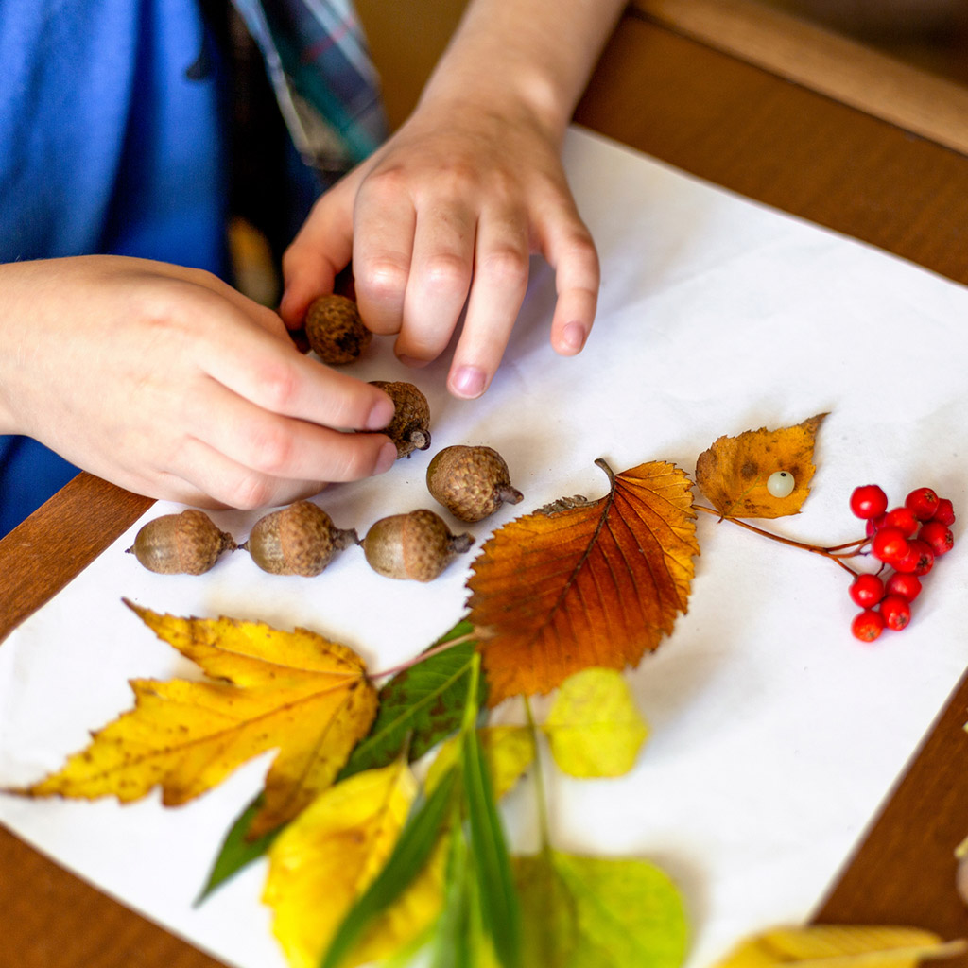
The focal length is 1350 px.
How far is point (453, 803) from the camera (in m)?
0.265
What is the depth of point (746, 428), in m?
0.330
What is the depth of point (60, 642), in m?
0.294
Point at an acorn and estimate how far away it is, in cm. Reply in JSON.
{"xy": [297, 540], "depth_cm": 29.8}
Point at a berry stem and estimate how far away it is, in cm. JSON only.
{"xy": [793, 541], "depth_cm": 30.9}
